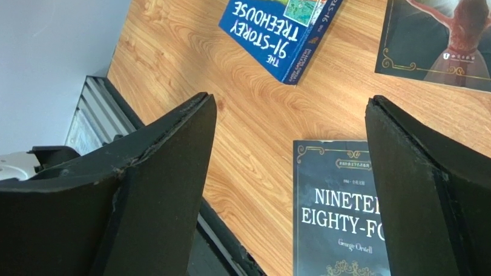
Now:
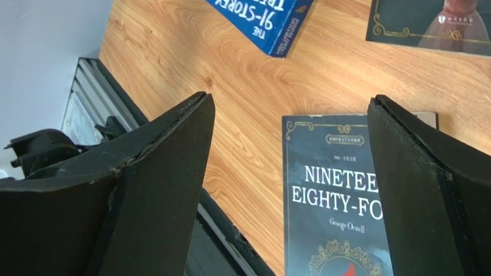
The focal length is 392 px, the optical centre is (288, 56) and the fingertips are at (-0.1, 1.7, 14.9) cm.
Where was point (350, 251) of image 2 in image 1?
[358, 271]
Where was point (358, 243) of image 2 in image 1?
[365, 263]
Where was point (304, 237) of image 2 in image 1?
[313, 257]
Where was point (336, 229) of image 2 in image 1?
[345, 249]
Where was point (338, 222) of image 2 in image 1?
[346, 243]
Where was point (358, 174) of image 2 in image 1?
[366, 197]
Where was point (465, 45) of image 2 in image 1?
[467, 80]
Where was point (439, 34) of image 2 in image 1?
[444, 69]
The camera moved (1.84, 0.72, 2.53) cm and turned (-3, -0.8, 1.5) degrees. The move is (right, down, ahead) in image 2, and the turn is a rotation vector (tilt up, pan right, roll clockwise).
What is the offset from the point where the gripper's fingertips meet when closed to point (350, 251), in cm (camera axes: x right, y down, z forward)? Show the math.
Same point in image 1: (358, 271)
Lens distortion: small
With the camera's turn undone = (358, 271) rotated by (3, 0.8, -1.5) degrees = (367, 244)
Parallax in x = 367 - 350 = 17 px
Pixels from centre = 367 - 288 = 79 px
Depth = (focal length * move right - pixels from centre * move ahead) / parallax = (392 * 1.84 - 79 * 2.53) / 17 = (721.28 - 199.87) / 17 = 521.41 / 17 = 30.7 cm
Right of the camera: about 4.9 cm
Down from the camera: about 15.5 cm
Offset = (right, down, depth) - fingertips = (4.9, 15.5, 30.7) - (-0.1, 1.7, 14.9) = (5.0, 13.8, 15.8) cm
Would closing now pinch that exact spot? no
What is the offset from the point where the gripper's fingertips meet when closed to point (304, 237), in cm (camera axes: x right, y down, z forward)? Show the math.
Same point in image 1: (313, 257)
Lens distortion: small
With the camera's turn undone = (313, 257) rotated by (3, 0.8, -1.5) degrees = (323, 231)
Parallax in x = 323 - 304 = 19 px
Pixels from centre = 323 - 288 = 35 px
Depth = (focal length * move right - pixels from centre * move ahead) / parallax = (392 * 1.84 - 35 * 2.53) / 19 = (721.28 - 88.55) / 19 = 632.73 / 19 = 33.3 cm
Right of the camera = (x - centre x) * depth / focal length = (304 - 288) * 33.3 / 392 = 1.4 cm
Down from the camera = (y - centre y) * depth / focal length = (237 - 56) * 33.3 / 392 = 15.4 cm
Offset = (right, down, depth) - fingertips = (1.4, 15.4, 33.3) - (-0.1, 1.7, 14.9) = (1.5, 13.7, 18.4) cm
Would closing now pinch that exact spot? no
